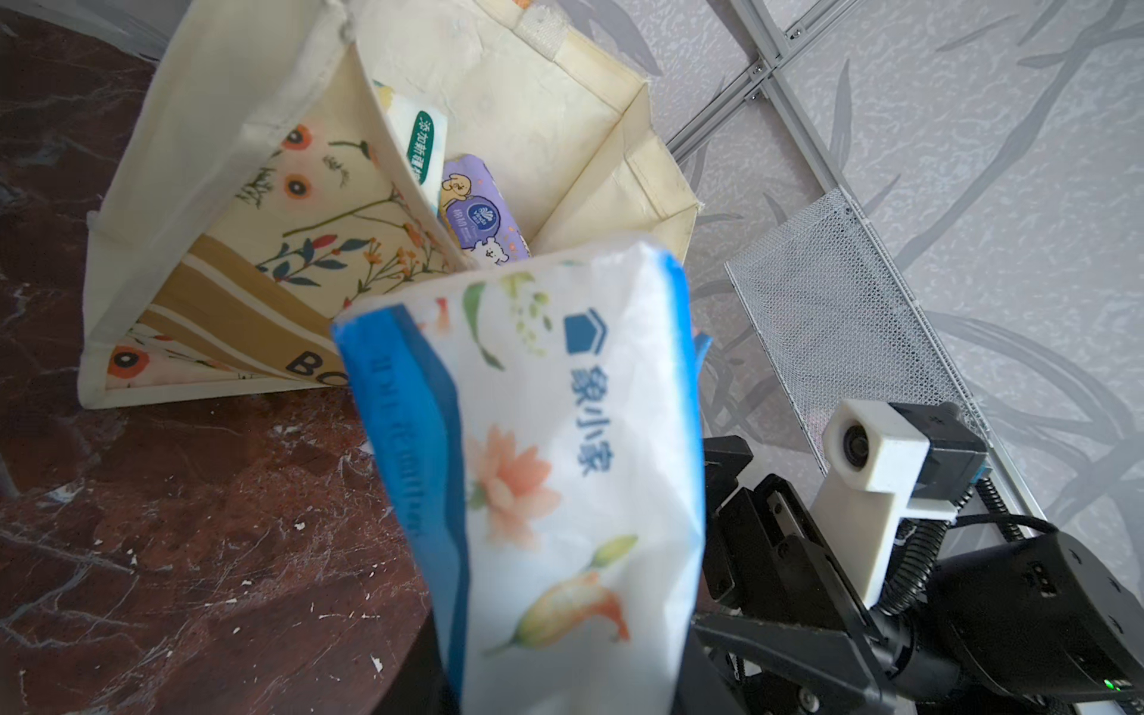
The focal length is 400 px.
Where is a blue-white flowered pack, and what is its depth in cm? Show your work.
Location: (522, 370)
Opposite edges: (403, 528), (702, 463)
Size in pixels = √((702 − 403)² + (528 − 463)²) = 306 px
Physical size ≈ 4.7 cm
Distance = focal length × physical size / size in pixels = 400 × 4.7 / 306 = 6.1 cm
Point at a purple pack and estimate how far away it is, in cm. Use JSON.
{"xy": [478, 219], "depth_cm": 33.7}
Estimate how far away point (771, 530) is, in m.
0.239
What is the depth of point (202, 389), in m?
0.293
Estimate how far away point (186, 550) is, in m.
0.259
